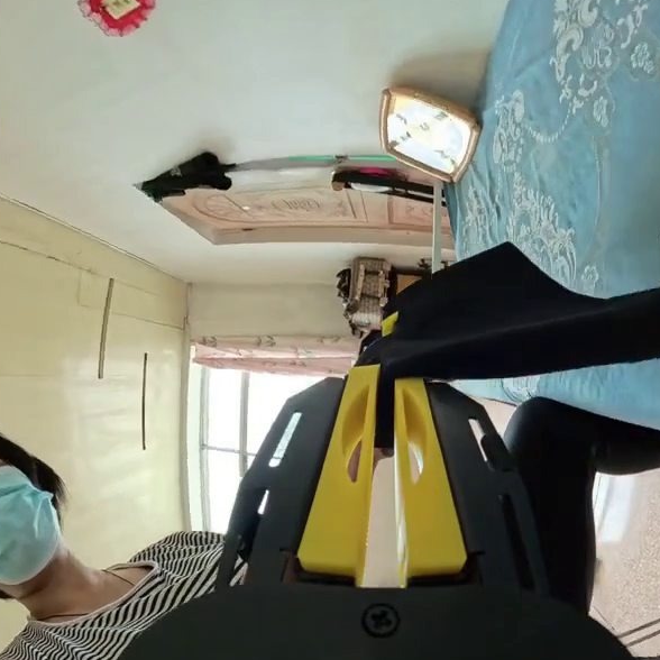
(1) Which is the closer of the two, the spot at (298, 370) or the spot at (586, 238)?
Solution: The spot at (586, 238).
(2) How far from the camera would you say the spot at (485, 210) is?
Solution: About 0.88 m.
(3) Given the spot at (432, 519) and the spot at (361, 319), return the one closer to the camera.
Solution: The spot at (432, 519).
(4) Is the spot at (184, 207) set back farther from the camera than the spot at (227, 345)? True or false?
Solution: False.
